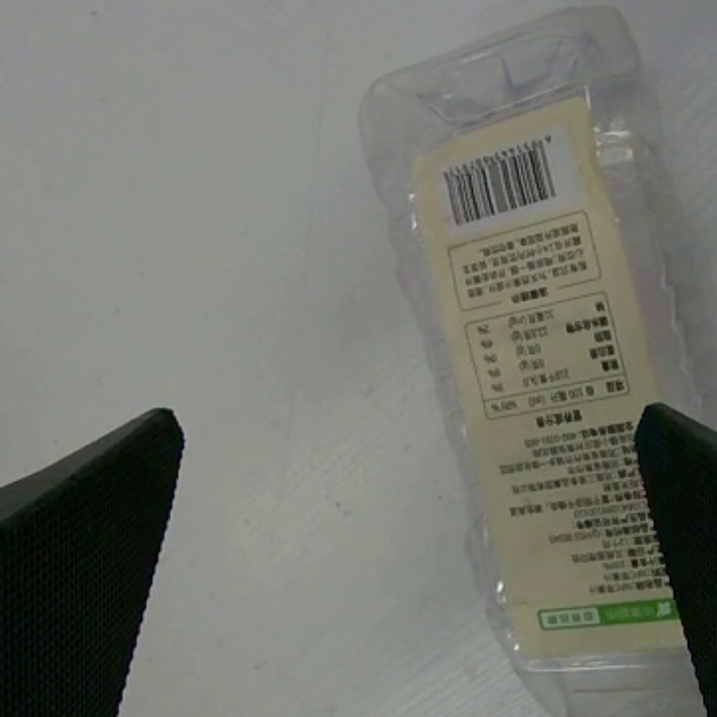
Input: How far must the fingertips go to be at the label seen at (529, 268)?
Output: Around 63 millimeters, I'd say.
